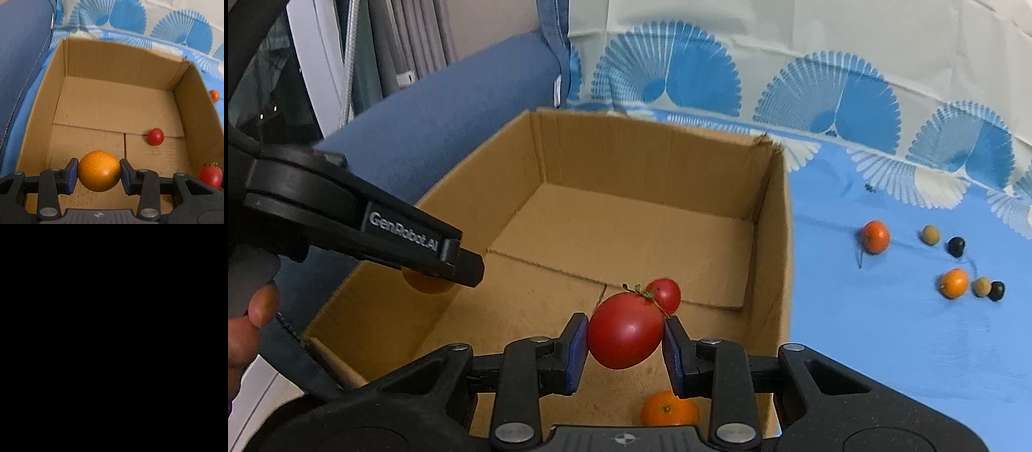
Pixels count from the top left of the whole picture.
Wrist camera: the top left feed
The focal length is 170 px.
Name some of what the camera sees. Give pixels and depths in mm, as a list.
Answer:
- open brown cardboard box [118,63]: 353 mm
- round orange citrus fruit [99,170]: 121 mm

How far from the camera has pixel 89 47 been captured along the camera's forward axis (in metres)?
0.321

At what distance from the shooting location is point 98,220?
0.174 ft

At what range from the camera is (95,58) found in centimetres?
34.4

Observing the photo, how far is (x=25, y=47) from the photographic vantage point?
0.318 metres

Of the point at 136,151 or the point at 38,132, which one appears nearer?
the point at 38,132

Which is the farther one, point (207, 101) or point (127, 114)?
point (127, 114)

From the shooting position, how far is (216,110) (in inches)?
10.12

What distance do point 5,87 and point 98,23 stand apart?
1.356 feet

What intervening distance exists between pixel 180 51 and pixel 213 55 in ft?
0.646

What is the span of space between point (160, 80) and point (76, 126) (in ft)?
0.714

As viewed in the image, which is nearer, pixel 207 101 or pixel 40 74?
pixel 207 101

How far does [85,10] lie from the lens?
1.615 ft

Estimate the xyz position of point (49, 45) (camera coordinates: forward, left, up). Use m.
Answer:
(0.481, 0.192, 0.213)

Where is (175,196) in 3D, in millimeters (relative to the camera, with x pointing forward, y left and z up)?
(81, -35, -45)

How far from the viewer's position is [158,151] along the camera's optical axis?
0.308 m

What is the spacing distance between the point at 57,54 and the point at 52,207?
0.273m

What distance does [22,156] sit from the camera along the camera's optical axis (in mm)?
159
